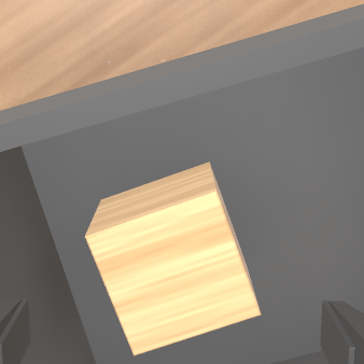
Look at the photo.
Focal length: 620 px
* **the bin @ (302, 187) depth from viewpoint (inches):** 8.6
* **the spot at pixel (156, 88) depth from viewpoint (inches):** 5.7
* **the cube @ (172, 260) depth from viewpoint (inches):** 7.1
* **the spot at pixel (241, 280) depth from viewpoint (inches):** 7.2
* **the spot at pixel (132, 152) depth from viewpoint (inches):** 8.5
